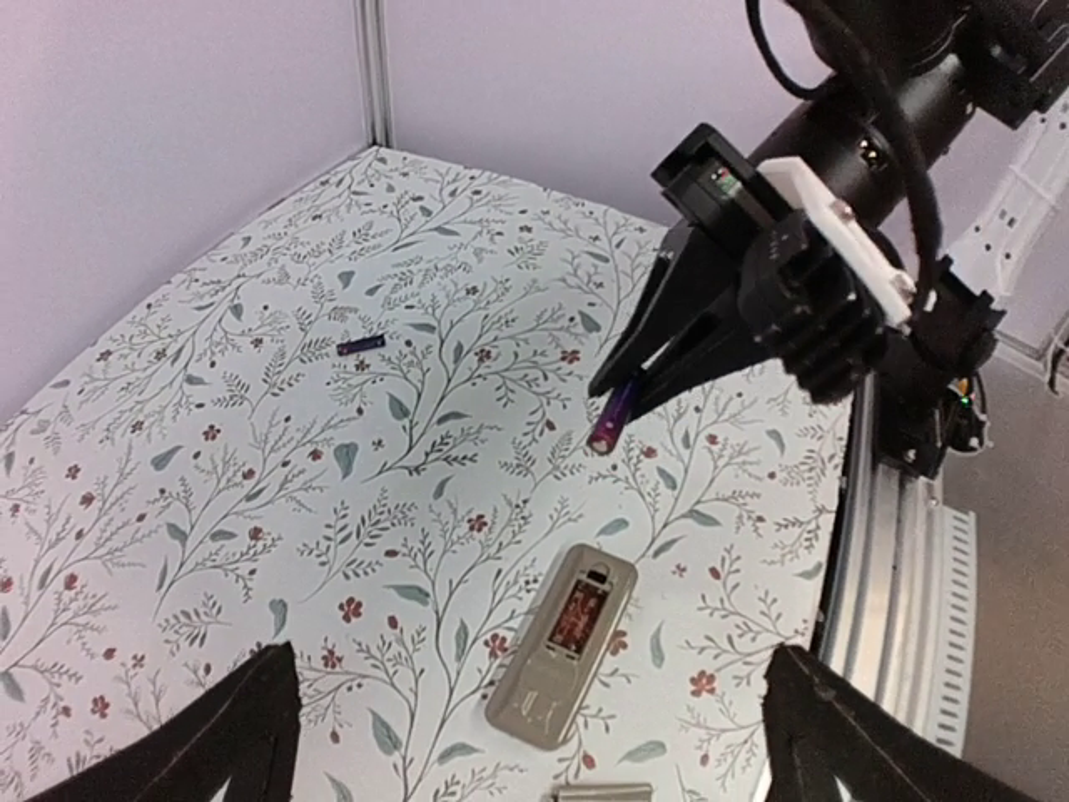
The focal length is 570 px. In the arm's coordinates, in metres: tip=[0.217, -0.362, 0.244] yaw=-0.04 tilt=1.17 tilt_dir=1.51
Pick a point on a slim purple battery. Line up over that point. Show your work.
Slim purple battery: at (610, 425)
Going straight down, the gripper lands at: (504, 770)
Gap right in the image ≈ 0.031 m
Gap up in the image ≈ 0.102 m
Image right, in the arm's axes = (cos(yaw), sin(yaw)) = (cos(-0.04), sin(-0.04)) = (0.999, -0.040)
Image up, in the arm's axes = (-sin(yaw), cos(yaw)) = (0.040, 0.999)
Move = gap right × image right + gap up × image up = 0.031 × (0.999, -0.040) + 0.102 × (0.040, 0.999) = (0.035, 0.101) m
Target = tip + move = (0.217, -0.362) + (0.035, 0.101) = (0.252, -0.261) m
Distance to move = √(0.035² + 0.101²) = 0.107 m
Already lined up (within 0.02 m)? 0.107 ≥ 0.02, so no
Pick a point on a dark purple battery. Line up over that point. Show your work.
Dark purple battery: at (364, 343)
Going straight down, the gripper lands at: (504, 770)
Gap right in the image ≈ -0.133 m
Gap up in the image ≈ 0.332 m
Image right, in the arm's axes = (cos(yaw), sin(yaw)) = (cos(-0.04), sin(-0.04)) = (0.999, -0.040)
Image up, in the arm's axes = (-sin(yaw), cos(yaw)) = (0.040, 0.999)
Move = gap right × image right + gap up × image up = -0.133 × (0.999, -0.040) + 0.332 × (0.040, 0.999) = (-0.120, 0.337) m
Target = tip + move = (0.217, -0.362) + (-0.120, 0.337) = (0.097, -0.025) m
Distance to move = √((-0.120)² + 0.337²) = 0.358 m
Already lined up (within 0.02 m)? 0.358 ≥ 0.02, so no
